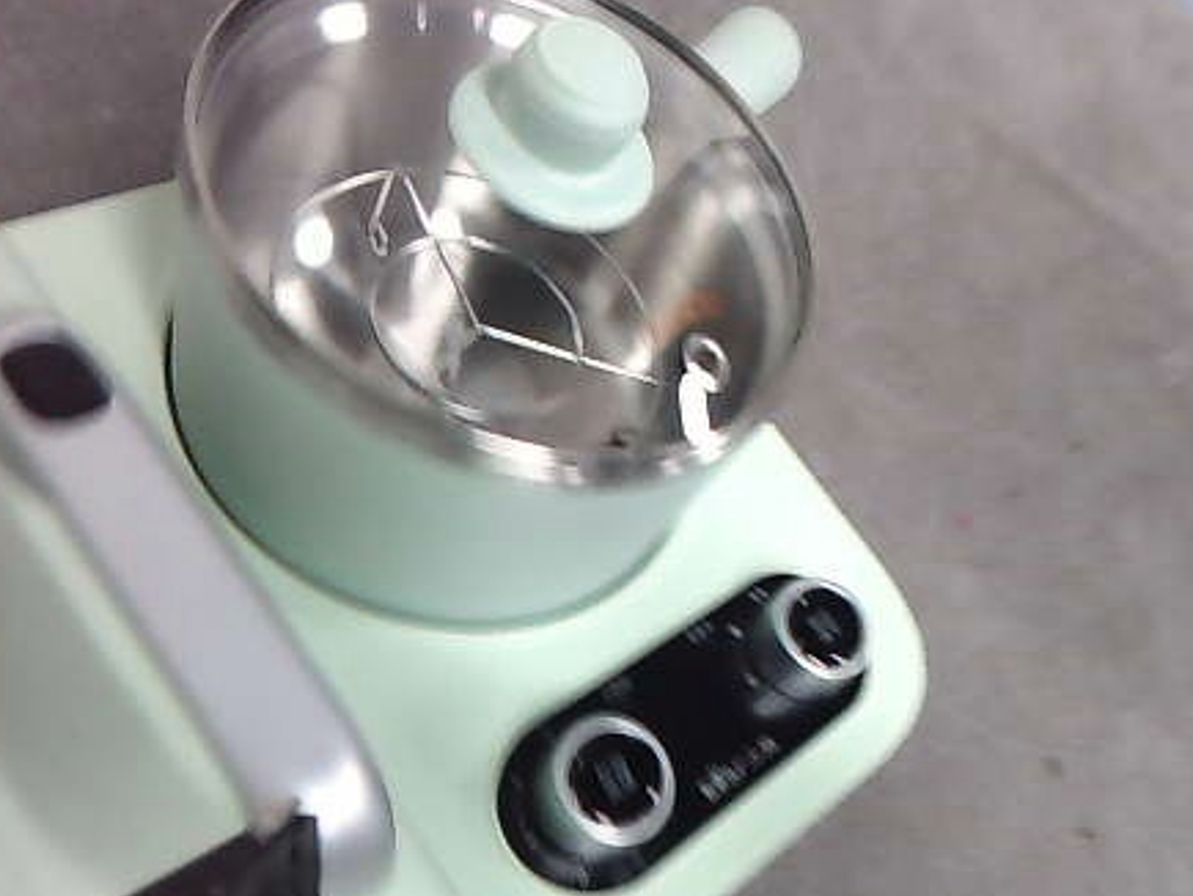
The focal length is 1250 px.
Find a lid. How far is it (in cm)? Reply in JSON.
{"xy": [498, 204], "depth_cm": 30.9}
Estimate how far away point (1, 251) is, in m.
0.304
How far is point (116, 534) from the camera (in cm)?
24.8
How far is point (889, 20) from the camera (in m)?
0.668
